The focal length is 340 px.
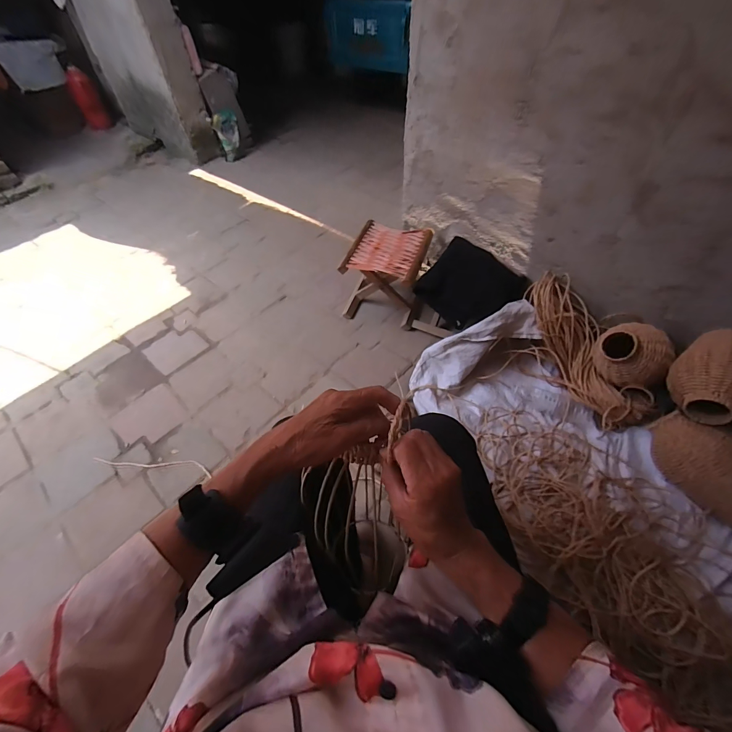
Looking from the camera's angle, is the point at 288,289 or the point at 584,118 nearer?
the point at 584,118

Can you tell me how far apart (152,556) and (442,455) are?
0.841 ft

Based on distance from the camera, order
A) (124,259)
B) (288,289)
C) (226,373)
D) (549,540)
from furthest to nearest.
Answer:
(124,259), (288,289), (226,373), (549,540)

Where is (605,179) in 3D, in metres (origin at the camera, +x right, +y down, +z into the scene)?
(0.635, -0.494, 0.917)

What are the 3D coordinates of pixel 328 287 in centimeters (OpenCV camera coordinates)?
(-16.3, -33.7, 147.8)

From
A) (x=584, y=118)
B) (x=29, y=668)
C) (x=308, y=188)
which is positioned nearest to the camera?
(x=29, y=668)

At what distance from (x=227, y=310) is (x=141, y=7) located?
5.863 feet

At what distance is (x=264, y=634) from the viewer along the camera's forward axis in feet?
1.127

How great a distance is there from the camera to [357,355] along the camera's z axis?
4.074 ft

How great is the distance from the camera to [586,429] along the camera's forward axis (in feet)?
3.396

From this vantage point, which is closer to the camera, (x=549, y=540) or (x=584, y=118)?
(x=549, y=540)

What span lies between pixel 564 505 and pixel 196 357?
1242mm

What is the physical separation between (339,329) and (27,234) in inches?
73.47

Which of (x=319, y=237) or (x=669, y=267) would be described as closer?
(x=669, y=267)

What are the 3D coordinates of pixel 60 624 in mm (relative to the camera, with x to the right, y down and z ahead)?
(-195, 165, 220)

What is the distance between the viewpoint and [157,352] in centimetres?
128.2

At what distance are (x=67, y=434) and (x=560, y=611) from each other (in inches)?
52.74

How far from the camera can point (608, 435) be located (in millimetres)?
1011

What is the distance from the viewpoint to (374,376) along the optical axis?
114.2 centimetres

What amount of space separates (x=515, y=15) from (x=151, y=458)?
4.883 feet

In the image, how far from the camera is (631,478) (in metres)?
0.938

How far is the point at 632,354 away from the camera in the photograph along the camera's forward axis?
92.9cm

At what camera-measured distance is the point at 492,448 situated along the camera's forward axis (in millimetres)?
975
